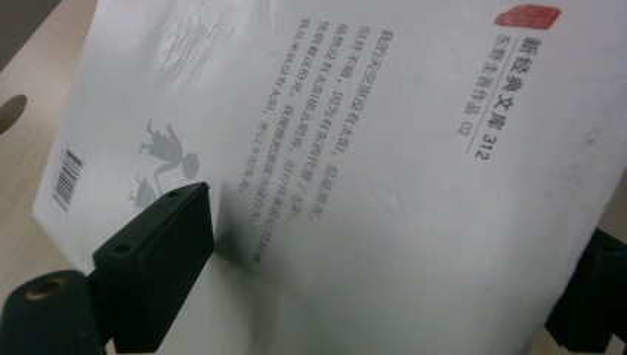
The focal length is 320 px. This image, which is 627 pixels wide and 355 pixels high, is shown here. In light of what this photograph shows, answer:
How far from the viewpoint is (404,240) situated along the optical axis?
73 mm

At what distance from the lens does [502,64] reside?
0.067 m

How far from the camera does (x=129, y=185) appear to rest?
133mm

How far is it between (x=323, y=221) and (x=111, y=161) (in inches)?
4.45

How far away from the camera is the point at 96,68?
0.542 feet

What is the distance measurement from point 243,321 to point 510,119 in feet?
0.280

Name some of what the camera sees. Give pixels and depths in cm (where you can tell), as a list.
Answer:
- red stamp (528,17): 6.6 cm
- barcode (67,178)

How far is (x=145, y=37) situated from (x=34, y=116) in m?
0.230

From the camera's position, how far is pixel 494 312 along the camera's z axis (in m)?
0.062

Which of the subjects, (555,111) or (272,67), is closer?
(555,111)

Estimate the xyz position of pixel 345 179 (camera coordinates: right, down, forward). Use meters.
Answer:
(0.009, 0.001, 0.083)

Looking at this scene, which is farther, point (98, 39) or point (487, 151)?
point (98, 39)

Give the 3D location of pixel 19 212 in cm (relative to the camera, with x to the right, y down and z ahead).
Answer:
(-21.7, 2.6, 23.5)

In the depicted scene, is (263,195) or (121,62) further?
(121,62)

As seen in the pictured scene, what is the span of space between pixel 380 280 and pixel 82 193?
157mm

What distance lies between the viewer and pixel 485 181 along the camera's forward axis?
6.6cm

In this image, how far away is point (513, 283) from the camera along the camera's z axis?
0.200 feet

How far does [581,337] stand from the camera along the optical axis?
6.2cm
